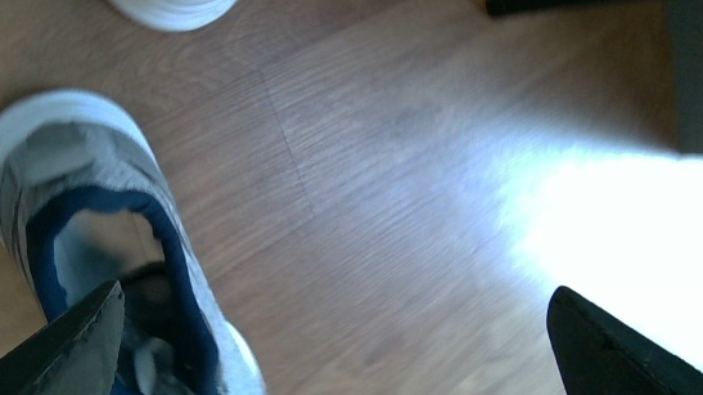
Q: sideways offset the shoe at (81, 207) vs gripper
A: From here, 0.090 metres to the left.
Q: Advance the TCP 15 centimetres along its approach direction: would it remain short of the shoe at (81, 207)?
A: No
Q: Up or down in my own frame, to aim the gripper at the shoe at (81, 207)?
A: You'd move down.
